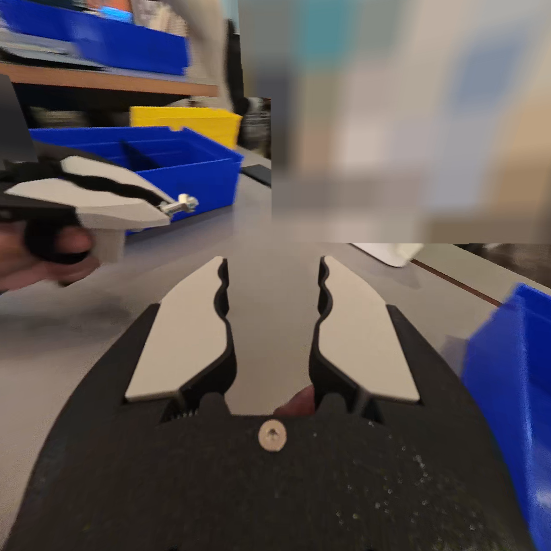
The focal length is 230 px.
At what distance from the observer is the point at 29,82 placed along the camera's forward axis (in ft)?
1.63

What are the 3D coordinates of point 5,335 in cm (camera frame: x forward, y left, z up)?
(23.3, 27.2, -6.1)

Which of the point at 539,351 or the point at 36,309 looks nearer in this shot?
the point at 36,309

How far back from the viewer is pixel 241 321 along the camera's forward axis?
294 millimetres

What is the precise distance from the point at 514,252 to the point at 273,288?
9.985 ft

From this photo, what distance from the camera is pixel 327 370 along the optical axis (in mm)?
69

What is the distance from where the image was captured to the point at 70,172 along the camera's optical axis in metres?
0.17

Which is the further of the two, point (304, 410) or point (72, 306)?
point (72, 306)

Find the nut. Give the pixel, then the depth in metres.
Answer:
(186, 200), 0.181 metres

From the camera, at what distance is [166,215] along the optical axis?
185mm

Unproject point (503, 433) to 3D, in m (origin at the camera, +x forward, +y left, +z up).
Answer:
(0.167, -0.165, -0.114)

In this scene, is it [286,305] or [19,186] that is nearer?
[19,186]

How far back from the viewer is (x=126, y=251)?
0.35 metres

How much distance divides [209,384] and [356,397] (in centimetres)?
4.2

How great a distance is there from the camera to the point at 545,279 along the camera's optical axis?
6.479ft

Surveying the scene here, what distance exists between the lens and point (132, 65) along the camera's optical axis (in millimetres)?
725

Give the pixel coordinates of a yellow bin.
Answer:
[184, 122]

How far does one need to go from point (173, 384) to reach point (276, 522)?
0.04 metres

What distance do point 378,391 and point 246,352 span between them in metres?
0.22
